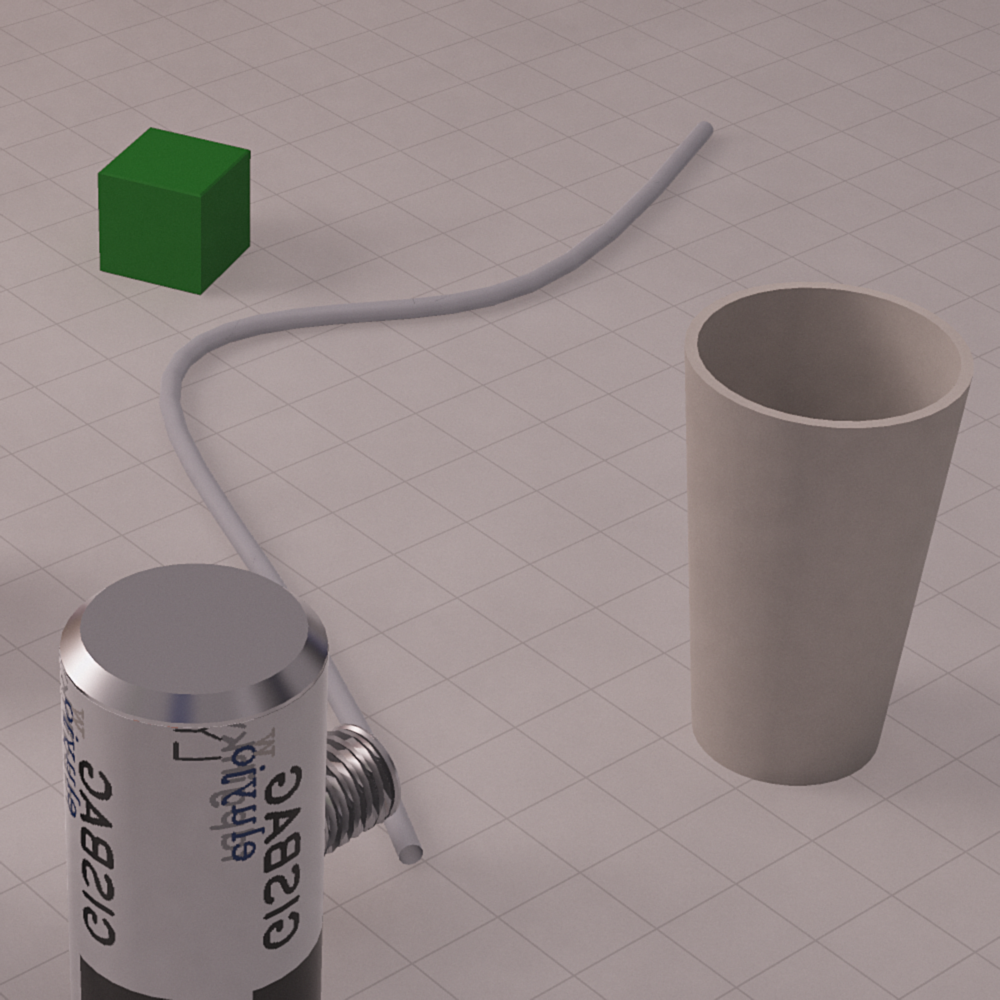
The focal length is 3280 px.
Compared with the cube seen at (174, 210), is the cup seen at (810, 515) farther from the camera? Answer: no
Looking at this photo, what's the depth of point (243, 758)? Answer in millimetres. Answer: It's about 636 millimeters away.
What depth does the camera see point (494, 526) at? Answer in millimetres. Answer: 929 millimeters or so.
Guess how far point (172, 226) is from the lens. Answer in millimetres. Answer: 1022 millimeters.
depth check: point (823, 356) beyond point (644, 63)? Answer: no
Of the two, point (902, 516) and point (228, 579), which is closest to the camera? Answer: Point (228, 579) is closer to the camera.
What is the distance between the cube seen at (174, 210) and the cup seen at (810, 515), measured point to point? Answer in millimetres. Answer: Best guess: 310 millimeters.
